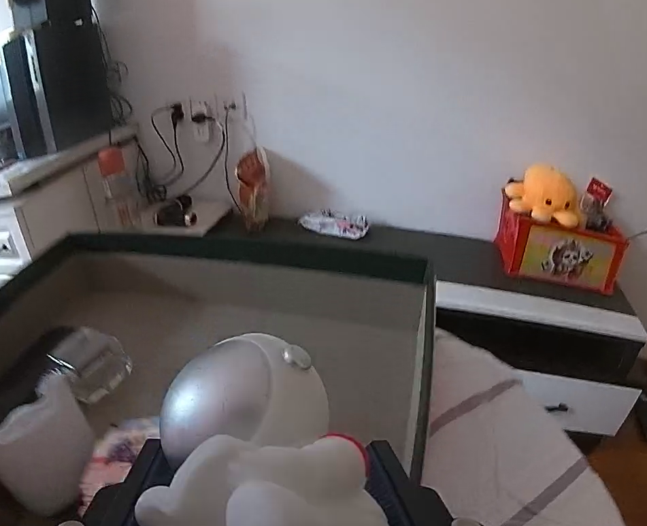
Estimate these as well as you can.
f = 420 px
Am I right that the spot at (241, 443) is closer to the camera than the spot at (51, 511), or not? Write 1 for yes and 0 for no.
1
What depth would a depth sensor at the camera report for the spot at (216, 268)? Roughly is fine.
28 centimetres.
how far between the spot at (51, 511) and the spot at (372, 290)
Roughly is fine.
22 centimetres.
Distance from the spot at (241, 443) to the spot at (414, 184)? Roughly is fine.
113 centimetres.
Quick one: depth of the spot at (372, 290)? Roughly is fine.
26 centimetres.
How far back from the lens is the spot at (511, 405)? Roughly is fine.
21 centimetres.
